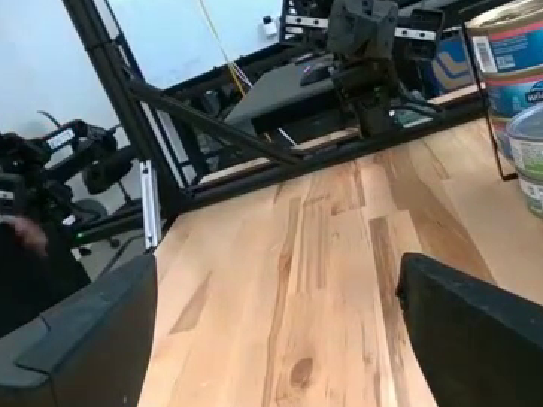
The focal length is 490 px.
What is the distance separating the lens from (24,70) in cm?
292.9

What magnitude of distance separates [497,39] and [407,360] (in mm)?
265

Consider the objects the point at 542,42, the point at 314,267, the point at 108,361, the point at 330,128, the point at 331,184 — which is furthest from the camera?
the point at 330,128

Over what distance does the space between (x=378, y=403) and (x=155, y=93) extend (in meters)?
0.623

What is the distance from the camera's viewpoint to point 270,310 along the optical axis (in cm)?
45.7

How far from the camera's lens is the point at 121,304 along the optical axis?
3.14 inches

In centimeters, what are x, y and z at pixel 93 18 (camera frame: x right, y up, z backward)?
(-27.9, 28.9, -73.2)

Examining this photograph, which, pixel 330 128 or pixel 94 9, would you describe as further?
pixel 330 128

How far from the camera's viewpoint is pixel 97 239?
87.7 centimetres

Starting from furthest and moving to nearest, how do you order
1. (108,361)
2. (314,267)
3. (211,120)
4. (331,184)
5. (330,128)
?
(330,128) > (211,120) > (331,184) > (314,267) > (108,361)

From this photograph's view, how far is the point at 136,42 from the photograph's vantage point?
3403 mm

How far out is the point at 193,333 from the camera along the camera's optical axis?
0.468 m

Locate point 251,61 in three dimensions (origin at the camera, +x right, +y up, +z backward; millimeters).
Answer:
(-140, 956, -3245)

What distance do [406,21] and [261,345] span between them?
40.0 cm

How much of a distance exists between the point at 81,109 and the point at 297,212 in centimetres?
293.4

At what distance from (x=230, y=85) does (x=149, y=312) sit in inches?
132.06

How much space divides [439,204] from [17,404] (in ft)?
1.696

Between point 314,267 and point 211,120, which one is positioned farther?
point 211,120

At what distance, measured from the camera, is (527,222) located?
17.32 inches

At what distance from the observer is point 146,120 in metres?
0.794

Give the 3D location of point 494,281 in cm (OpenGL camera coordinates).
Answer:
(17.1, -6.0, -38.5)

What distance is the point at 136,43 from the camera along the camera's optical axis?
11.181ft

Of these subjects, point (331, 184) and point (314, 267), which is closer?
point (314, 267)
